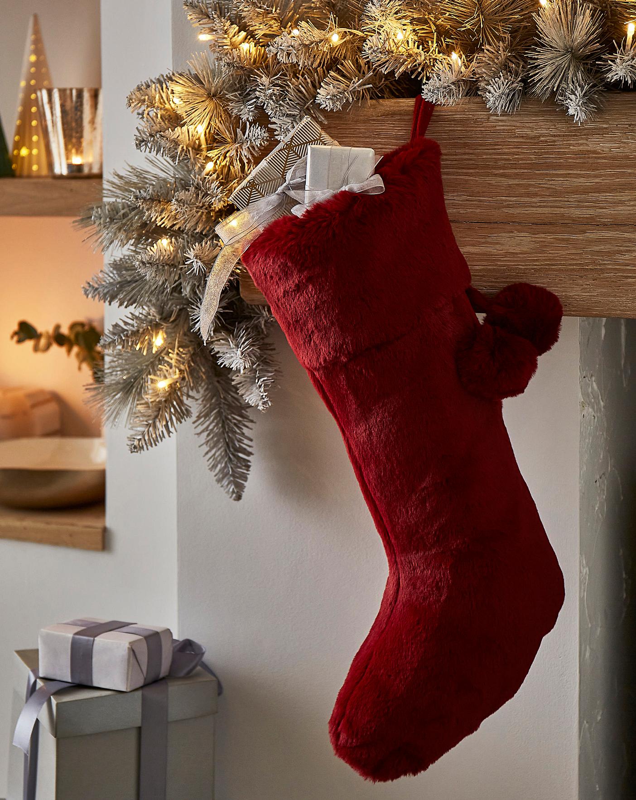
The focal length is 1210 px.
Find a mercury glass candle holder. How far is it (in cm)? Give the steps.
Position in the image: (72, 130)
Endpoints: (66, 89), (78, 177)
Size in the image = √((78 - 66)² + (177 - 89)²) = 89 px
True size ≈ 9.7 cm
Distance from the camera = focal length × true size / size in the image = 1210 × 9.7 / 89 = 131.9 cm
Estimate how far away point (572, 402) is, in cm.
105.1
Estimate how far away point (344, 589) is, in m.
1.153
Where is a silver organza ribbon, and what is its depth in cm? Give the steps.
Position in the image: (256, 226)
Endpoints: (199, 322), (375, 174)
Size in the image = √((375 - 199)² + (322 - 174)²) = 230 px
True size ≈ 17.3 cm
Distance from the camera = focal length × true size / size in the image = 1210 × 17.3 / 230 = 91.0 cm
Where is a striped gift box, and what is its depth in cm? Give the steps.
Position in the image: (280, 165)
Endpoints: (238, 208), (319, 125)
Size in the image = √((319 - 238)² + (208 - 125)²) = 116 px
True size ≈ 8.9 cm
Distance from the camera = focal length × true size / size in the image = 1210 × 8.9 / 116 = 92.8 cm
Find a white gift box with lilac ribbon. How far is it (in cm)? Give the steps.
Position in the image: (107, 654)
Endpoints: (40, 652), (171, 655)
Size in the image = √((171 - 40)² + (655 - 652)²) = 131 px
True size ≈ 12.0 cm
Distance from the camera = focal length × true size / size in the image = 1210 × 12.0 / 131 = 110.8 cm
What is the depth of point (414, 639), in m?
0.872
